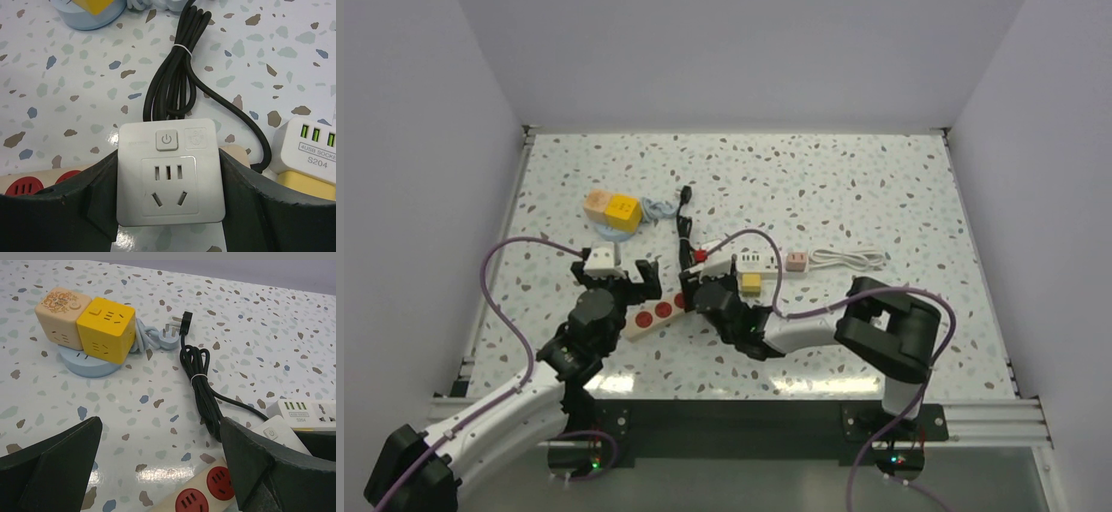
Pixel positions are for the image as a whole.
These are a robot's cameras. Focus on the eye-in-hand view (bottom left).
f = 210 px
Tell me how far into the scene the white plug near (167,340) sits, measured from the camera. Around 13.9 in
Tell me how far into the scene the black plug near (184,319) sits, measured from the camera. Around 14.8 in
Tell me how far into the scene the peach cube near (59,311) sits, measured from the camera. Around 10.0 in
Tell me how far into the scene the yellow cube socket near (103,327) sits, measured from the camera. Around 10.0 in
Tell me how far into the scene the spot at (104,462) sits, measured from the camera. Around 9.9 in
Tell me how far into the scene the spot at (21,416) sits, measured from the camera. Around 10.4 in
